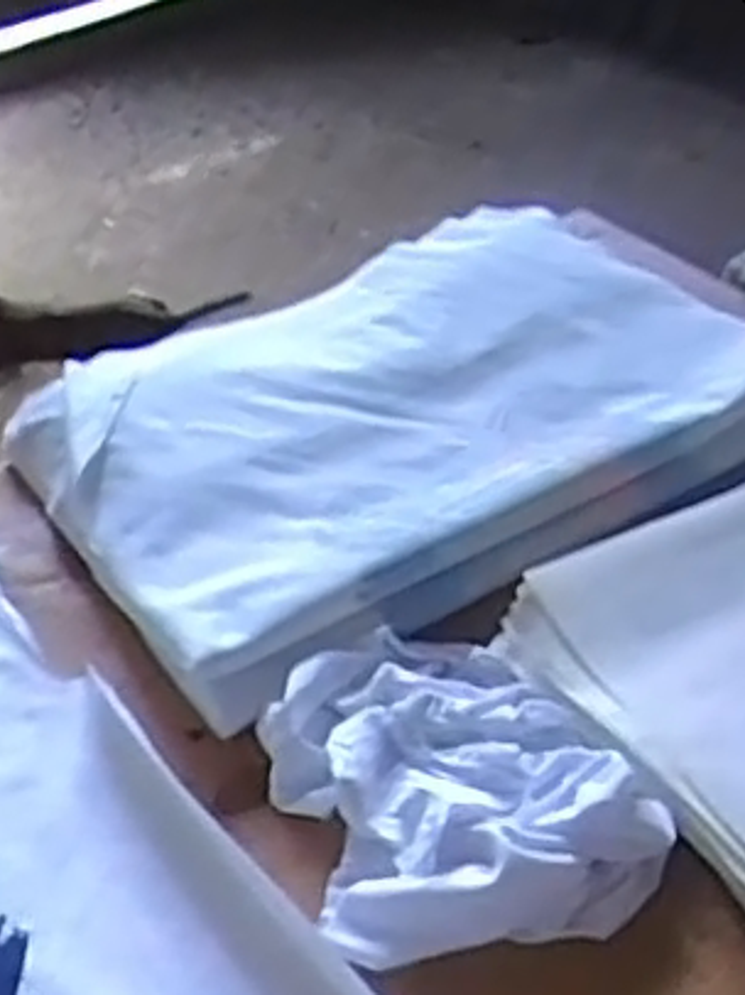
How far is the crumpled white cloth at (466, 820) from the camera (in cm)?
83.0
